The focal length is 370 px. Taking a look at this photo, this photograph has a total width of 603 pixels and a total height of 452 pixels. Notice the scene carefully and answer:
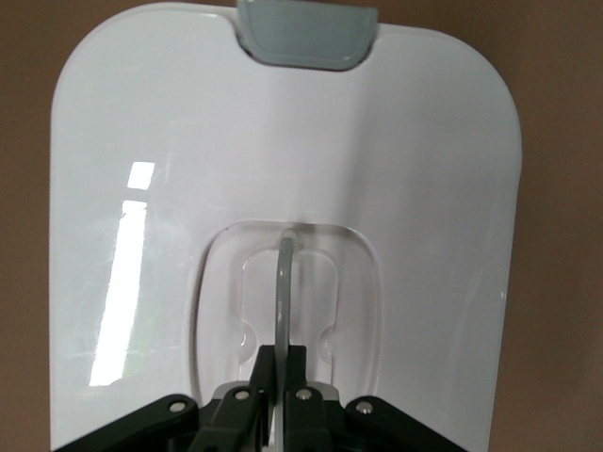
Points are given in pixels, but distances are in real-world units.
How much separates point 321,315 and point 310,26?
0.587ft

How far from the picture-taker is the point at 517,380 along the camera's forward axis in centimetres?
34.6

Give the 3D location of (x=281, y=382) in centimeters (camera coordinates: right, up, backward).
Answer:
(-0.9, -6.2, -14.8)

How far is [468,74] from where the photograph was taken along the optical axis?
0.243m

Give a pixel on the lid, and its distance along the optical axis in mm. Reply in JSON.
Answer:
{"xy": [283, 141], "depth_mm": 230}

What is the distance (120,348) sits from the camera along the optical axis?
23.6 centimetres

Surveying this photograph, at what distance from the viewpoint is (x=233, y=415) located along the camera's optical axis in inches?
4.17

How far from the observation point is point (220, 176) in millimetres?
234

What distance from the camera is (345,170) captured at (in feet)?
0.771

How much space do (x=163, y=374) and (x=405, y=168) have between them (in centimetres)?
20.8

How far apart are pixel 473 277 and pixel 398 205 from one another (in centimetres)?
7.6

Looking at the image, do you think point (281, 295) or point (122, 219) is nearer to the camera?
point (281, 295)

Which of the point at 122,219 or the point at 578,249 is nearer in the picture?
the point at 122,219

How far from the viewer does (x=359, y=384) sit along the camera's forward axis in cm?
24.8

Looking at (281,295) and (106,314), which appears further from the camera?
(106,314)

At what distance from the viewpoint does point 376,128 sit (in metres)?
0.235

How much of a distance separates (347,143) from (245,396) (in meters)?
0.166

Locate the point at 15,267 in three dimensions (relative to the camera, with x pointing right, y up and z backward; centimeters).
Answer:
(-27.1, -3.6, -33.9)
